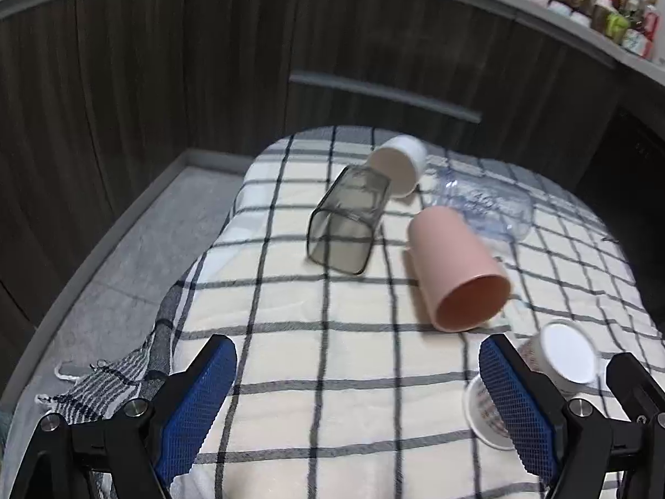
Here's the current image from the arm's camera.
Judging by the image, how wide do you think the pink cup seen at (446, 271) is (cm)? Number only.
6.6
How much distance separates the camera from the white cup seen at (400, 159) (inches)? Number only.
15.3
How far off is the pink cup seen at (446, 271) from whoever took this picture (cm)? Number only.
26.4
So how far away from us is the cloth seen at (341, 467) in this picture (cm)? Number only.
19.1
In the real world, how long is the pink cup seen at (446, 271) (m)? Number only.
0.121
